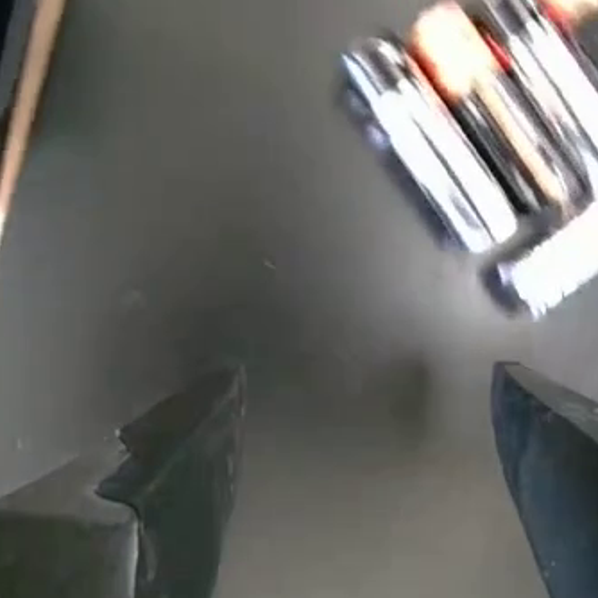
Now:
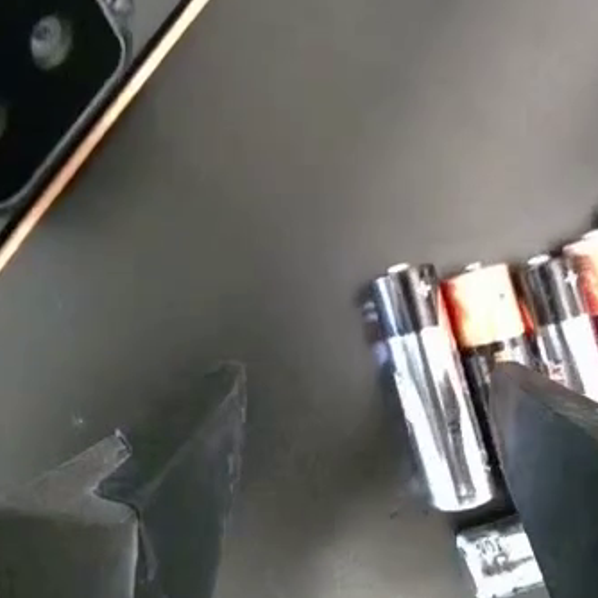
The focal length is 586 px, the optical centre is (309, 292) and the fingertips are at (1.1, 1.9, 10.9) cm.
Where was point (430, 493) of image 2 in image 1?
[462, 243]
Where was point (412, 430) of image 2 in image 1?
[430, 196]
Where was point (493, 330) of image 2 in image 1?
[470, 73]
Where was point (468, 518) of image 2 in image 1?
[500, 254]
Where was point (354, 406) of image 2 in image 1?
[381, 220]
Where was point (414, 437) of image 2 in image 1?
[435, 202]
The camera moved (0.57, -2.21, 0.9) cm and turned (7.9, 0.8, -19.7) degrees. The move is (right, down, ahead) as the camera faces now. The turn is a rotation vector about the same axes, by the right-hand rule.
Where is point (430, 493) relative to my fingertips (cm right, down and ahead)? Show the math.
Match in image 1: (462, 243)
Lens distortion: small
With the camera's turn undone = (462, 243) rotated by (-7.9, -0.8, 19.7) degrees = (448, 375)
Disparity in y = 375 - 493 = -118 px
Pixels from centre = 375 - 292 = 83 px
Depth = (focal length * move down - pixels from centre * move ahead) / disparity = (586 * (-2.21) - 83 * 0.9) / (-118) = (-1295.06 - 74.7) / (-118) = -1369.76 / (-118) = 11.6 cm
Right of the camera = (x - centre x) * depth / focal length = (430 - 309) * 11.6 / 586 = 2.4 cm
Down from the camera = (y - centre y) * depth / focal length = (493 - 292) * 11.6 / 586 = 4.0 cm
Offset = (right, down, depth) - fingertips = (2.4, 4.0, 11.6) - (1.1, 1.9, 10.9) = (1.3, 2.1, 0.7) cm
Between the fingers? no
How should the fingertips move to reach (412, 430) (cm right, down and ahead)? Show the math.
Match in image 1: (430, 196)
Lens distortion: small
With the camera's turn undone = (430, 196) rotated by (-7.9, -0.8, 19.7) degrees = (432, 321)
Disparity in y = 321 - 430 = -109 px
Pixels from centre = 321 - 292 = 29 px
Depth = (focal length * move down - pixels from centre * move ahead) / disparity = (586 * (-2.21) - 29 * 0.9) / (-109) = (-1295.06 - 26.1) / (-109) = -1321.16 / (-109) = 12.1 cm
Right of the camera = (x - centre x) * depth / focal length = (412 - 309) * 12.1 / 586 = 2.1 cm
Down from the camera = (y - centre y) * depth / focal length = (430 - 292) * 12.1 / 586 = 2.8 cm
Offset = (right, down, depth) - fingertips = (2.1, 2.8, 12.1) - (1.1, 1.9, 10.9) = (1.0, 0.9, 1.2) cm
Between the fingers? maybe
